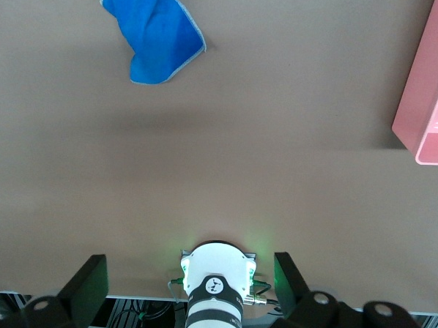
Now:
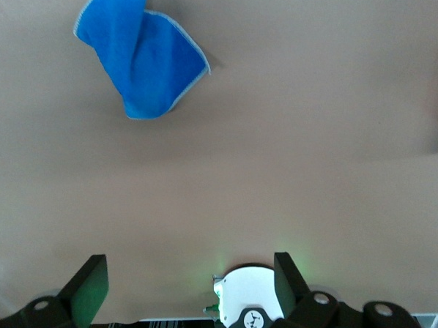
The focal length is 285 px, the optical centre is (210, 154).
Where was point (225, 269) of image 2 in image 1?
[194, 245]
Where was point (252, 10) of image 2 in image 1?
[245, 6]
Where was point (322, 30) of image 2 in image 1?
[297, 30]
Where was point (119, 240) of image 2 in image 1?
[100, 203]
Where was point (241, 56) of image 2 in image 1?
[232, 42]
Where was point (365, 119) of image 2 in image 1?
[326, 111]
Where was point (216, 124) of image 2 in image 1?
[204, 99]
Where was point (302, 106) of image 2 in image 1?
[276, 92]
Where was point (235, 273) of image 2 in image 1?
[202, 248]
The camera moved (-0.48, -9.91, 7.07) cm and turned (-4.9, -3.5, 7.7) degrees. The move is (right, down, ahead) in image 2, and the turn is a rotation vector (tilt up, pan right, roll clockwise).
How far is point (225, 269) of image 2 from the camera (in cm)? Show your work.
In image 1: (194, 245)
Lens distortion: small
Without the rotation = (194, 245) rotated by (4.9, 3.5, -7.7) degrees = (222, 219)
Disparity in y = 219 - 269 = -50 px
Pixels from centre = 219 - 154 = 65 px
Depth = (focal length * move down - pixels from centre * move ahead) / disparity = (285 * (-9.91) - 65 * 7.07) / (-50) = (-2824.35 - 459.55) / (-50) = -3283.9 / (-50) = 65.7 cm
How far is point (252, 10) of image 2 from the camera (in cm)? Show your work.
In image 1: (245, 6)
Lens distortion: small
Without the rotation = (245, 6) rotated by (4.9, 3.5, -7.7) degrees = (242, -33)
Disparity in y = -33 - 10 = -43 px
Pixels from centre = -33 - 154 = -187 px
Depth = (focal length * move down - pixels from centre * move ahead) / disparity = (285 * (-9.91) - (-187) * 7.07) / (-43) = (-2824.35 - (-1322.09)) / (-43) = -1502.26 / (-43) = 34.9 cm
